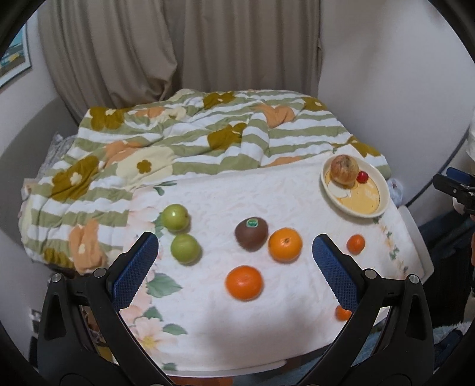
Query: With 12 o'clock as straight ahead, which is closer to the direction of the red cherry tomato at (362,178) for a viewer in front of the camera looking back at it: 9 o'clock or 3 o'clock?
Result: 9 o'clock
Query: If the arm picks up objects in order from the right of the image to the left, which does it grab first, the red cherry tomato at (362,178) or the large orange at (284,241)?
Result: the red cherry tomato
